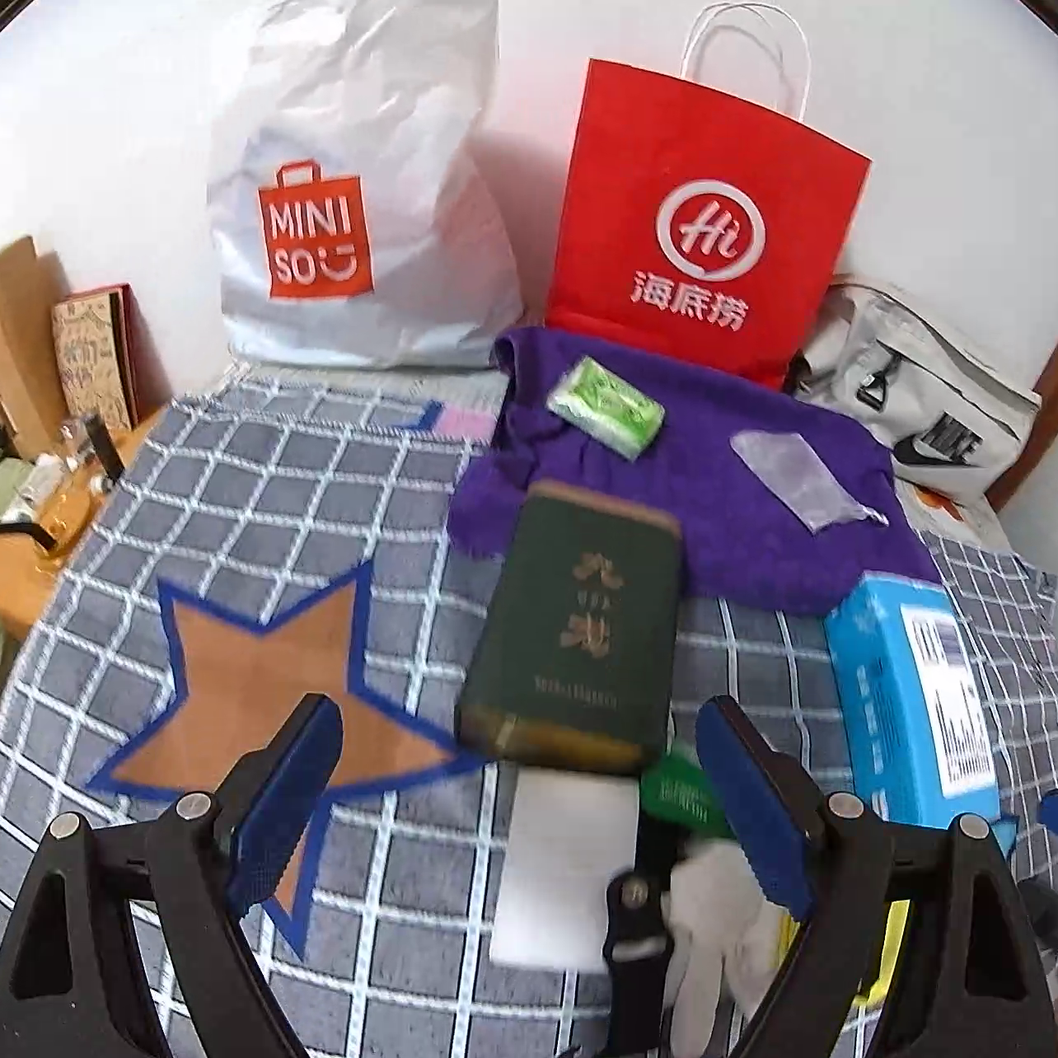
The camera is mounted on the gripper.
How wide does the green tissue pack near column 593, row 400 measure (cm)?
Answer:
The green tissue pack near column 593, row 400: about 7.7 centimetres.
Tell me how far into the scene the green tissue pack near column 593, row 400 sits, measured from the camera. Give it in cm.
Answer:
About 34.2 centimetres from the camera.
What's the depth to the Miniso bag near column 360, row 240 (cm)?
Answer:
I'd estimate 26.4 centimetres.
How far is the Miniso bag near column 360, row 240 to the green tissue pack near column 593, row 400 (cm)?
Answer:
Just about 19.5 centimetres.
